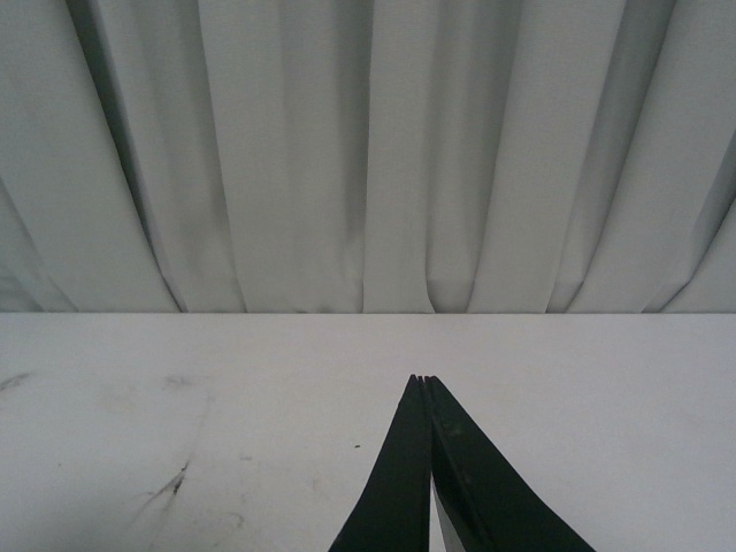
Is point (x=538, y=523) or point (x=198, y=28) the nearer one? Answer: point (x=538, y=523)
How far from the camera would you say point (x=485, y=168) is? Answer: 18.2 inches
How much more distant from the viewpoint is point (x=201, y=352) than point (x=643, y=64)? Answer: 4.3 inches
